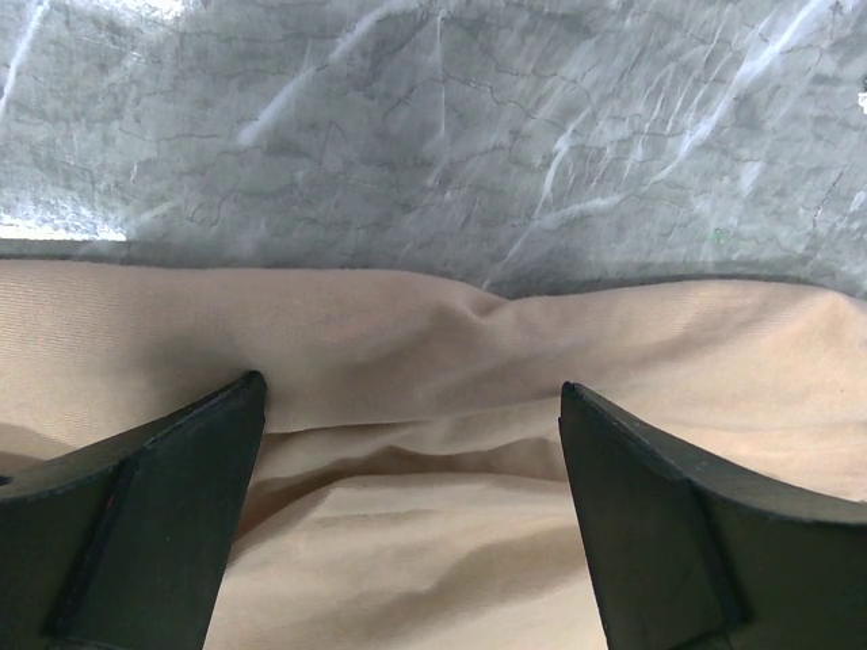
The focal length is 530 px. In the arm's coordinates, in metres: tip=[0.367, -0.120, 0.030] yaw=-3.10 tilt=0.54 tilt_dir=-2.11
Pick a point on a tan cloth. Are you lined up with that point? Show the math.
Tan cloth: at (411, 522)
Where the gripper would land: (405, 381)
Offset right in the image: about 0.002 m
Offset up in the image: about -0.062 m
Image right, in the arm's axes = (cos(yaw), sin(yaw)) = (cos(-3.10), sin(-3.10)) = (-0.999, -0.042)
Image up, in the arm's axes = (-sin(yaw), cos(yaw)) = (0.042, -0.999)
Move = offset right * image right + offset up * image up = 0.002 * (-0.999, -0.042) + (-0.062) * (0.042, -0.999) = (-0.005, 0.062) m
Goal = tip + move = (0.367, -0.120) + (-0.005, 0.062) = (0.362, -0.058) m
Distance to move = sqrt((-0.005)^2 + 0.062^2) = 0.062 m
Lined up (within 0.02 m)? 0.062 >= 0.02, so no
